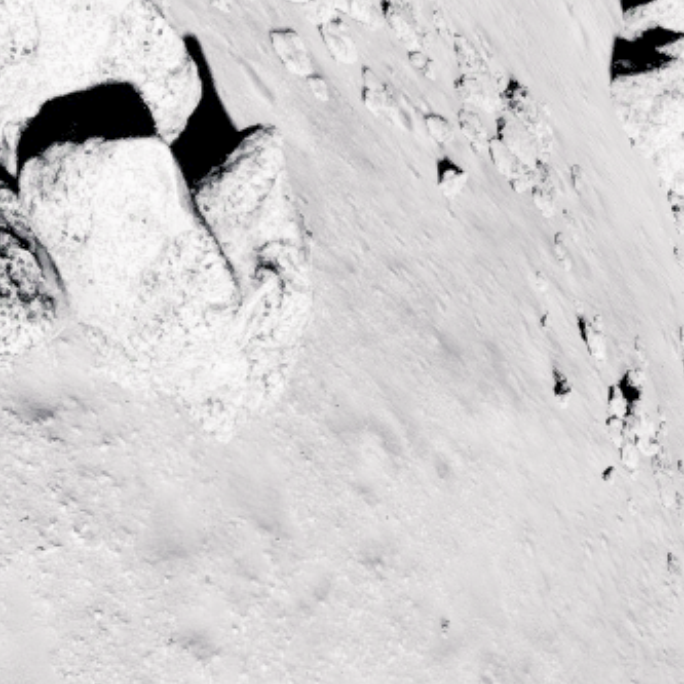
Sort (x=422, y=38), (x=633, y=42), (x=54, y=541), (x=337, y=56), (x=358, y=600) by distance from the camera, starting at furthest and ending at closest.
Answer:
(x=633, y=42) → (x=422, y=38) → (x=337, y=56) → (x=358, y=600) → (x=54, y=541)

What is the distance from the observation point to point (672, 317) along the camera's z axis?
27607 millimetres

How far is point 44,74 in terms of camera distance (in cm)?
770

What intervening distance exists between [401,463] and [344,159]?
6189 millimetres

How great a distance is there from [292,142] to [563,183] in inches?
488

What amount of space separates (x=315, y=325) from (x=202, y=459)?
3.69m

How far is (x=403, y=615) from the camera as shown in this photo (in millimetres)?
10311

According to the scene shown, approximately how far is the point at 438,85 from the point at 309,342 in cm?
997

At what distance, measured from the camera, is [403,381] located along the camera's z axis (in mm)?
12730

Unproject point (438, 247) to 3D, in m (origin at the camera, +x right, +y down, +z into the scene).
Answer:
(2.00, -1.93, 15.57)

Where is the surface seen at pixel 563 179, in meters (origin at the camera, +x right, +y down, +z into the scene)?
(6.59, -4.70, 22.73)

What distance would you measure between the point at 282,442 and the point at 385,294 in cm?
461

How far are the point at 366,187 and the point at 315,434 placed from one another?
5995 millimetres

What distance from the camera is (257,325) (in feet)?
26.3

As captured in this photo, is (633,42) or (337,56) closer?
(337,56)

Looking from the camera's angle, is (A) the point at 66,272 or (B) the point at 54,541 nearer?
(B) the point at 54,541

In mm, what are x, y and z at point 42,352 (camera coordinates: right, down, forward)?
(-3427, 118, 7177)

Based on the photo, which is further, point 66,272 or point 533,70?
point 533,70

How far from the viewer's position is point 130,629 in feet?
21.7

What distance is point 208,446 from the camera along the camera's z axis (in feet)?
27.9

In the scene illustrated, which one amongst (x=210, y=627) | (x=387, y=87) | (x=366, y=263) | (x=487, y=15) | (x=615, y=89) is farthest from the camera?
(x=615, y=89)

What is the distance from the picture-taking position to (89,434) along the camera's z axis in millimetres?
7179

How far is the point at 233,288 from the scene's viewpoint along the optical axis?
7260mm
